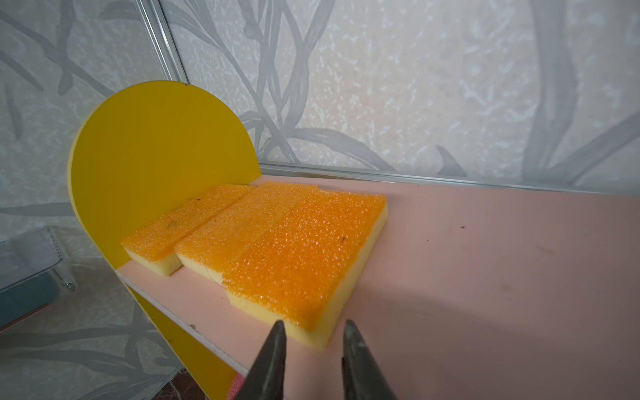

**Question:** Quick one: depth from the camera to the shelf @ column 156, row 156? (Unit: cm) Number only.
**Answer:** 22.6

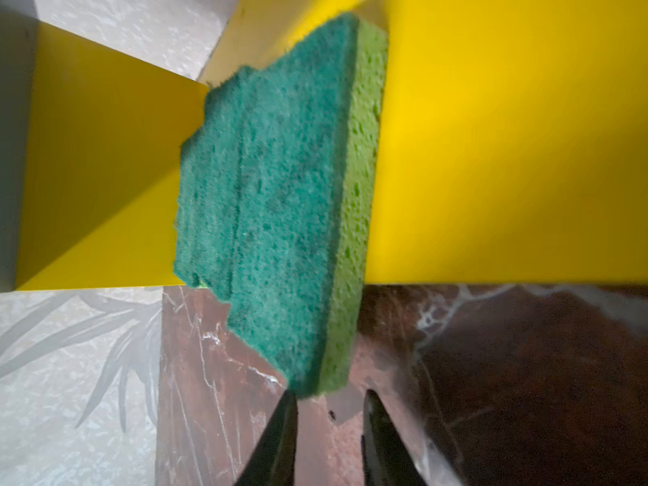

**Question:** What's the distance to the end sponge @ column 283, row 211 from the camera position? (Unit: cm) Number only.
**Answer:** 10.4

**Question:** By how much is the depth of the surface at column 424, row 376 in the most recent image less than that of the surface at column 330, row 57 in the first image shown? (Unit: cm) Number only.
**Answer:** 20.2

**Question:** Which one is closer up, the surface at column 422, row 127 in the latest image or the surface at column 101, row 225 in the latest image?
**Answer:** surface at column 422, row 127 in the latest image

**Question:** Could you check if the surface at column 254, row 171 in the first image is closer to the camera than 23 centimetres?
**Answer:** No

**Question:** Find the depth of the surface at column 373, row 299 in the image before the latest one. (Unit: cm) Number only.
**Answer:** 12.7

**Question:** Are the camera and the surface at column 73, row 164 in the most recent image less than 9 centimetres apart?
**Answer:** No

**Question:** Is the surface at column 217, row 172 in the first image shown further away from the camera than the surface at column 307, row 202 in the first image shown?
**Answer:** Yes

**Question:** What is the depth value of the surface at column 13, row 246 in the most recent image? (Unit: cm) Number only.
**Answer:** 19.1

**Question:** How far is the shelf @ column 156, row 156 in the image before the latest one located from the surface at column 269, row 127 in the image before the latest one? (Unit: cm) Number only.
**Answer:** 22.3

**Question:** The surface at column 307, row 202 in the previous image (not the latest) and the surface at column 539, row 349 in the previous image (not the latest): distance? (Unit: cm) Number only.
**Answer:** 14.9

